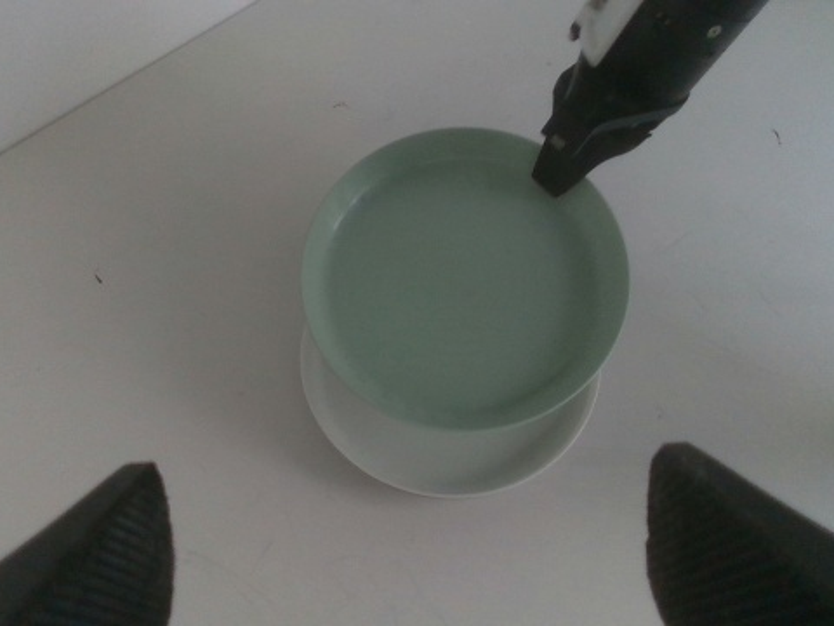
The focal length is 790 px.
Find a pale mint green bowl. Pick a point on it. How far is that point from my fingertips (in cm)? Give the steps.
Where the fingertips would meet: at (415, 518), depth ≈ 11.9 cm
Pale mint green bowl: at (463, 277), depth ≈ 45.7 cm
Ahead = object depth − fingertip depth = 45.7 − 11.9 = 33.8 cm
Right of the fingertips ≈ 3.9 cm
Down from the fingertips ≈ -5.2 cm
Straight-line distance = √(ahead² + right² + down²) = √(33.8² + 3.9² + (-5.2)²) = 34.4 cm
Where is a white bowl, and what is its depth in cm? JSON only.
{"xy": [353, 433], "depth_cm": 48.6}
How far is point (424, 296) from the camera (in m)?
0.455
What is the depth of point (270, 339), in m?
0.531
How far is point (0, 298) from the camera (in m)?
0.551
